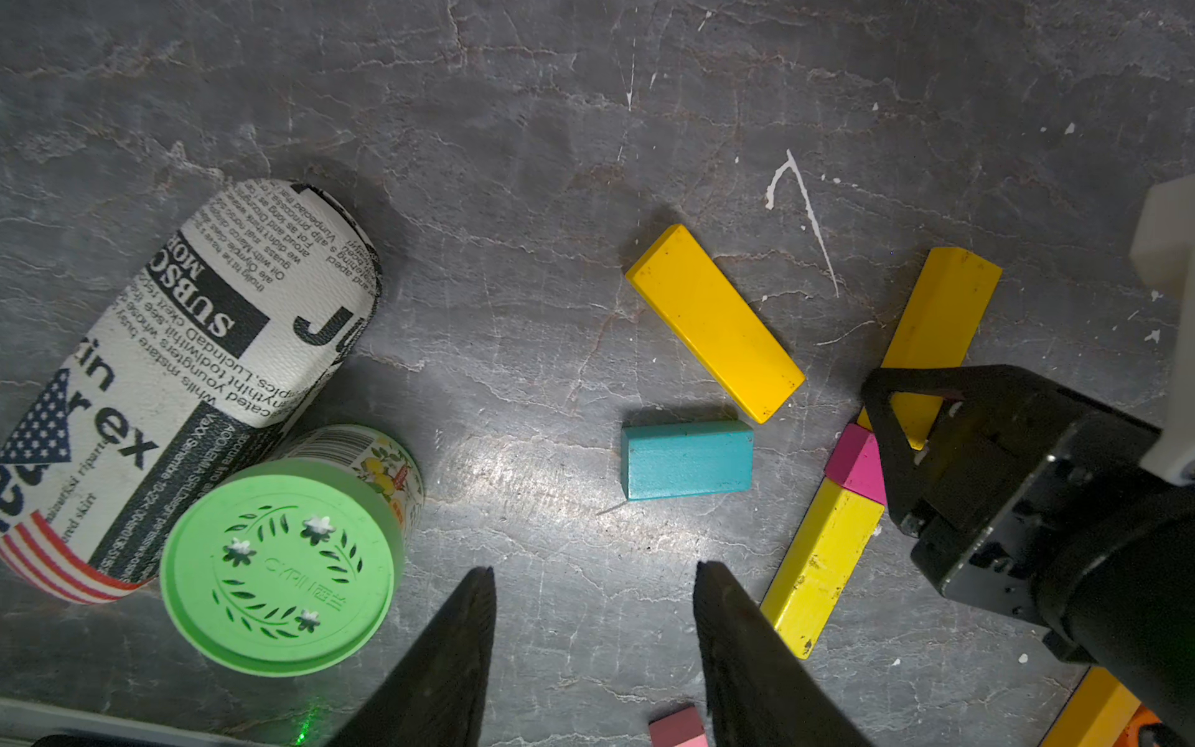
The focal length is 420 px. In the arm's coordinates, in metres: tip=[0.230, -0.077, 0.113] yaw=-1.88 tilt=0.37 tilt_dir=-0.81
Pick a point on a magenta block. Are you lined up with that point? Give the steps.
Magenta block: pixel (852, 468)
Where the gripper would land: (556, 438)
Gap right in the picture ≈ 0.145 m
Gap up in the picture ≈ -0.018 m
Picture right, in the arm's axes = (cos(yaw), sin(yaw)) = (cos(-1.88), sin(-1.88)) = (-0.304, -0.953)
Picture up, in the arm's axes = (-sin(yaw), cos(yaw)) = (0.953, -0.304)
Move = gap right × picture right + gap up × picture up = 0.145 × (-0.304, -0.953) + (-0.018) × (0.953, -0.304) = (-0.061, -0.133) m
Target = tip + move = (0.230, -0.077) + (-0.061, -0.133) = (0.169, -0.210) m
Length of the move = √((-0.061)² + (-0.133)²) = 0.146 m
Lined up (within 0.02 m)? 0.146 ≥ 0.02, so no
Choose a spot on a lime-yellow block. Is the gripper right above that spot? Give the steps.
Lime-yellow block: pixel (678, 278)
Where the gripper would land: (556, 438)
Gap right in the picture ≈ 0.052 m
Gap up in the picture ≈ 0.069 m
Picture right, in the arm's axes = (cos(yaw), sin(yaw)) = (cos(-1.88), sin(-1.88)) = (-0.304, -0.953)
Picture up, in the arm's axes = (-sin(yaw), cos(yaw)) = (0.953, -0.304)
Move = gap right × picture right + gap up × picture up = 0.052 × (-0.304, -0.953) + 0.069 × (0.953, -0.304) = (0.050, -0.071) m
Target = tip + move = (0.230, -0.077) + (0.050, -0.071) = (0.280, -0.148) m
Length of the move = √(0.050² + (-0.071)²) = 0.087 m
Lined up (within 0.02 m)? 0.087 ≥ 0.02, so no
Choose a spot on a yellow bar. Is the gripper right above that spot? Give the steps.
Yellow bar: pixel (1093, 724)
Where the gripper would land: (556, 438)
Gap right in the picture ≈ 0.347 m
Gap up in the picture ≈ -0.202 m
Picture right, in the arm's axes = (cos(yaw), sin(yaw)) = (cos(-1.88), sin(-1.88)) = (-0.304, -0.953)
Picture up, in the arm's axes = (-sin(yaw), cos(yaw)) = (0.953, -0.304)
Move = gap right × picture right + gap up × picture up = 0.347 × (-0.304, -0.953) + (-0.202) × (0.953, -0.304) = (-0.298, -0.269) m
Target = tip + move = (0.230, -0.077) + (-0.298, -0.269) = (-0.068, -0.346) m
Length of the move = √((-0.298)² + (-0.269)²) = 0.401 m
Lined up (within 0.02 m)? 0.401 ≥ 0.02, so no
